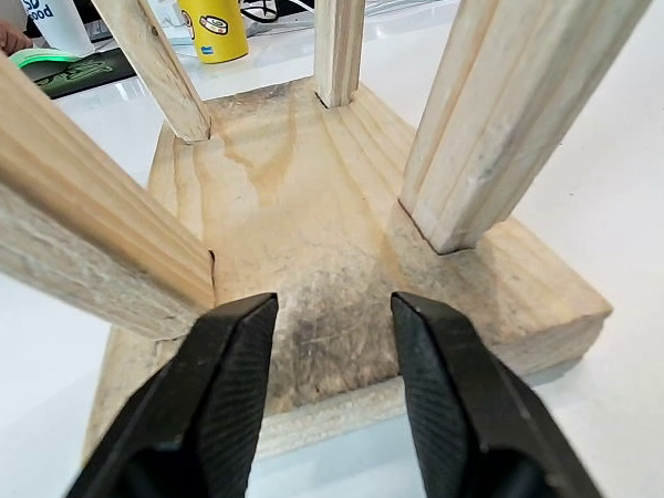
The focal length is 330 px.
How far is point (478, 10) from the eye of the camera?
0.086m

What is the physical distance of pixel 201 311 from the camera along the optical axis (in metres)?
0.103

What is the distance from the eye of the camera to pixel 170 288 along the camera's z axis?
9.7 cm

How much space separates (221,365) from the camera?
2.39 inches

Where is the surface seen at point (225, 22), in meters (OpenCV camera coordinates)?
(-0.136, -0.286, 0.453)

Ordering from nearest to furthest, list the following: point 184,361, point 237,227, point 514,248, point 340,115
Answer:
1. point 184,361
2. point 514,248
3. point 237,227
4. point 340,115

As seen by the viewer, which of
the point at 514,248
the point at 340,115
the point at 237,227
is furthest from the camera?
the point at 340,115

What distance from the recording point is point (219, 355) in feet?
0.204

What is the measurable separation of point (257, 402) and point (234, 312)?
2.2cm

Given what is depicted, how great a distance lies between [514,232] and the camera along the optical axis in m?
0.122

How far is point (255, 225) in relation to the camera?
0.151 m

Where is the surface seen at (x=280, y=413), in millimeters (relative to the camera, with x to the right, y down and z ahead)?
(-14, 44, 86)

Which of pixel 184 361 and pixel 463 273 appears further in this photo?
pixel 463 273

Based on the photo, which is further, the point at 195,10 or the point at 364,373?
the point at 195,10

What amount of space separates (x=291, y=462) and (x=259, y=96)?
256 mm

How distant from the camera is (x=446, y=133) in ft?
0.355

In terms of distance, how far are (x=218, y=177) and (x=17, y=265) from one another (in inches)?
4.98

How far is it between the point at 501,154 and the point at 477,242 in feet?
0.130

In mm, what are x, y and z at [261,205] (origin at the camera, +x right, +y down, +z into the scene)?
(-34, -21, 163)

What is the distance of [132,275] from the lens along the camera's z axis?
0.086m

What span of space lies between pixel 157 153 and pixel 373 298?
0.615ft

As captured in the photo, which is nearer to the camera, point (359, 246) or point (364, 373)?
point (364, 373)

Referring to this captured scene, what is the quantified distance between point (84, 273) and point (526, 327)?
116 mm
